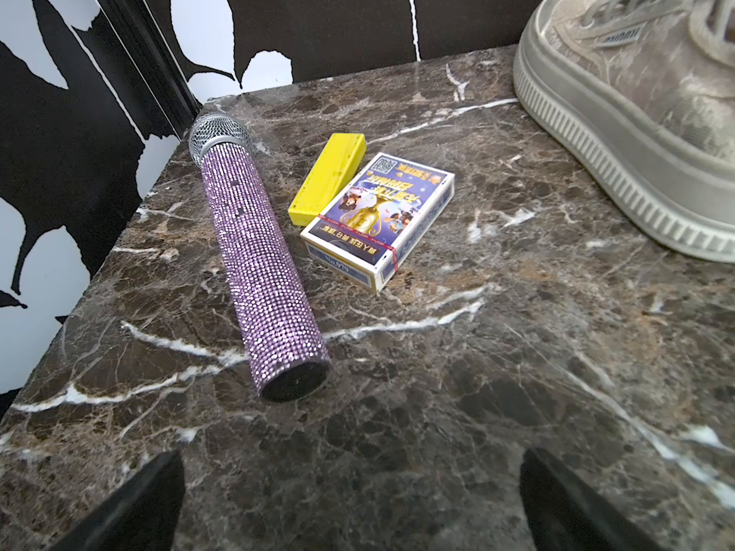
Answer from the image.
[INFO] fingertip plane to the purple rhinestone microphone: 10.7 centimeters
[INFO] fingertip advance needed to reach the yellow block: 19.0 centimeters
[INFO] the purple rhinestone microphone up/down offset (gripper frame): 1.1 centimeters up
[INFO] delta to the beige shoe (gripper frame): 15.8 centimeters right, 7.8 centimeters up, 10.8 centimeters forward
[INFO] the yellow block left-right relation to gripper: left
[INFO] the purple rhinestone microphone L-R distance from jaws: 4.7 centimeters left
